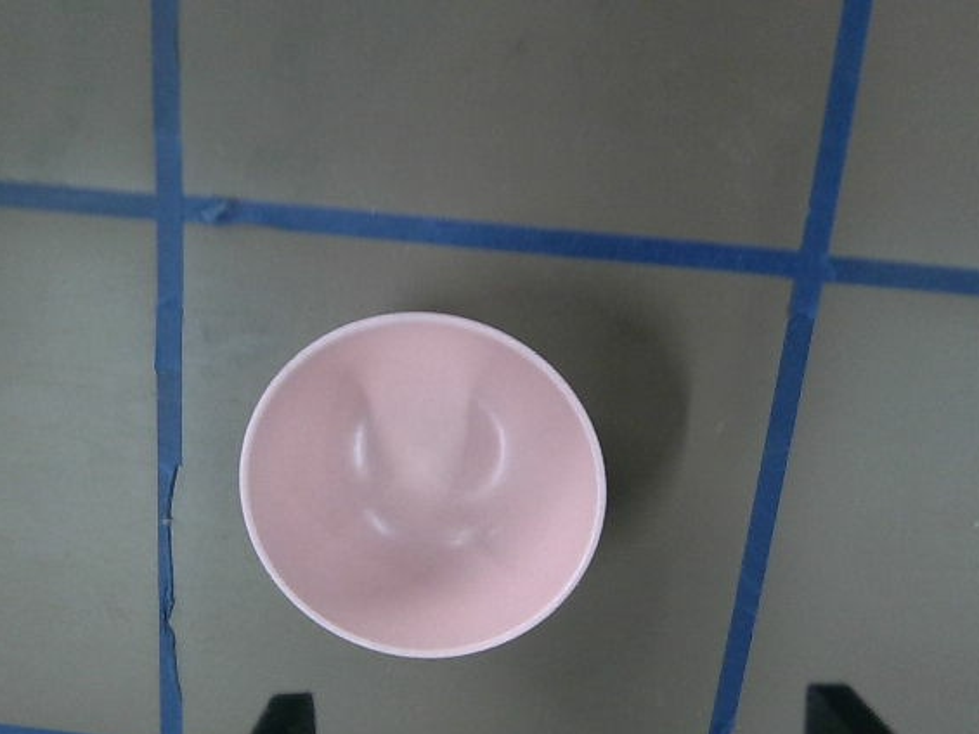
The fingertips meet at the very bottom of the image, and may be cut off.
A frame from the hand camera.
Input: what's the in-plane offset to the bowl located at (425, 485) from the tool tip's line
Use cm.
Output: 4 cm left and 1 cm up in the gripper frame.
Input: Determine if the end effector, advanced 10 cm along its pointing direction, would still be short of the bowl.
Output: yes
